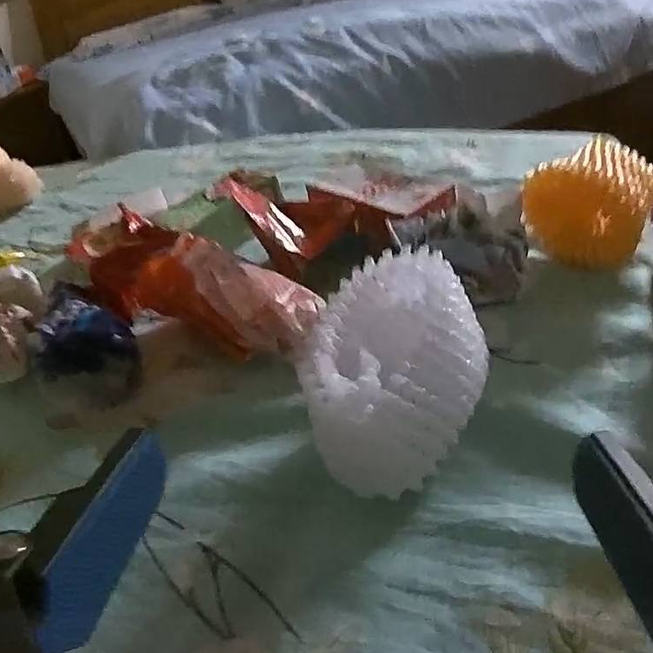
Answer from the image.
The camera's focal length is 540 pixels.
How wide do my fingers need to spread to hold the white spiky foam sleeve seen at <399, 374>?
2.4 in
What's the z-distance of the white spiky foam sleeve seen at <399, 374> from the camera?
6.5 in
